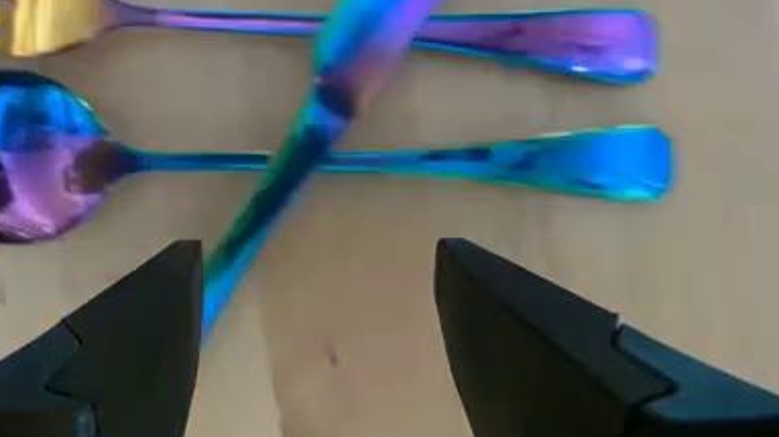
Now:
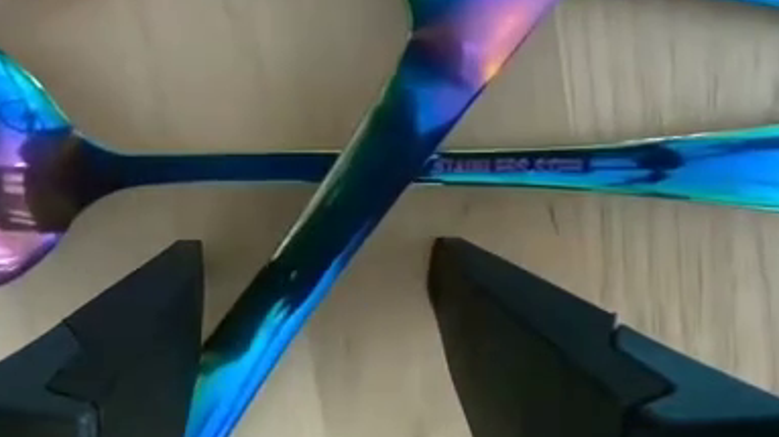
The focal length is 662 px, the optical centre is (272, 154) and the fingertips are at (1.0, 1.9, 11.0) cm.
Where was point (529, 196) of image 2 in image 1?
[395, 180]
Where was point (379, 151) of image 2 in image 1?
[293, 154]
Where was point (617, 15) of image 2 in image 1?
[446, 72]
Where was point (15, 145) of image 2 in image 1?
[65, 148]
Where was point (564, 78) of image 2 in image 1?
[415, 108]
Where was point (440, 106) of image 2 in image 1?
[330, 128]
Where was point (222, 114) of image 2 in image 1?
[204, 128]
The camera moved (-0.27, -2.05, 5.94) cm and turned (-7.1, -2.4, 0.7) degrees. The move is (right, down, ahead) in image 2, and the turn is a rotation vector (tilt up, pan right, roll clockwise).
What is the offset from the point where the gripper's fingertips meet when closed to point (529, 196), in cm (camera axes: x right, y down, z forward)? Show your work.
In image 1: (395, 180)
Lens distortion: small
Without the rotation = (395, 180) rotated by (7.1, 2.4, -0.7) degrees = (424, 96)
Shift in x = 424 - 529 = -105 px
Pixels from centre = 424 - 272 = 152 px
Depth = (focal length * move right - pixels from centre * move ahead) / shift = (662 * (-0.27) - 152 * 5.94) / (-105) = (-178.74 - 902.88) / (-105) = -1081.62 / (-105) = 10.3 cm
Right of the camera = (x - centre x) * depth / focal length = (529 - 272) * 10.3 / 662 = 4.0 cm
Down from the camera = (y - centre y) * depth / focal length = (196 - 154) * 10.3 / 662 = 0.7 cm
Offset = (right, down, depth) - fingertips = (4.0, 0.7, 10.3) - (1.0, 1.9, 11.0) = (3.0, -1.2, -0.7) cm
Would the fingertips close on that exact spot? maybe
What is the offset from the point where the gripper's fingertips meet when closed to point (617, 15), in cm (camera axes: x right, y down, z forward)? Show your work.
In image 1: (446, 72)
Lens distortion: small
Without the rotation = (446, 72) rotated by (7.1, 2.4, -0.7) degrees = (479, -17)
Shift in x = 479 - 617 = -138 px
Pixels from centre = 479 - 272 = 207 px
Depth = (focal length * move right - pixels from centre * move ahead) / shift = (662 * (-0.27) - 207 * 5.94) / (-138) = (-178.74 - 1229.58) / (-138) = -1408.32 / (-138) = 10.2 cm
Right of the camera = (x - centre x) * depth / focal length = (617 - 272) * 10.2 / 662 = 5.3 cm
Down from the camera = (y - centre y) * depth / focal length = (15 - 154) * 10.2 / 662 = -2.1 cm
Offset = (right, down, depth) - fingertips = (5.3, -2.1, 10.2) - (1.0, 1.9, 11.0) = (4.3, -4.0, -0.8) cm
Would the fingertips close on that exact spot? no
